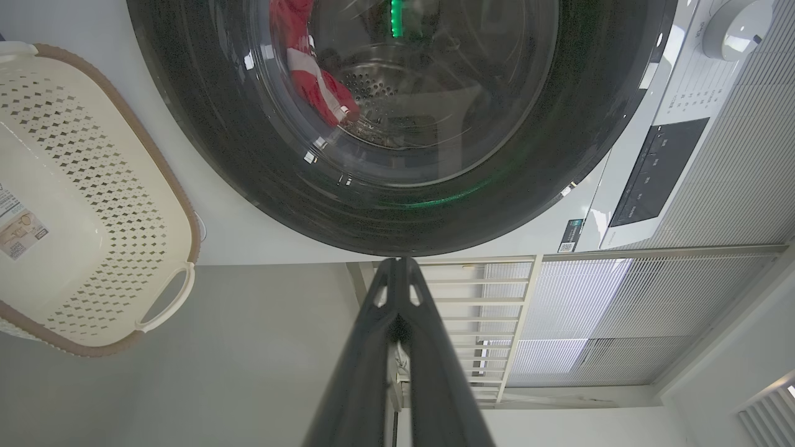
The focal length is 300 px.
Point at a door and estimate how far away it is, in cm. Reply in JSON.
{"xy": [248, 161], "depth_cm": 36.1}
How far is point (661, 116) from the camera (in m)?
0.34
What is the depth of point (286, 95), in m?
0.37
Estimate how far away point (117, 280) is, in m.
0.41
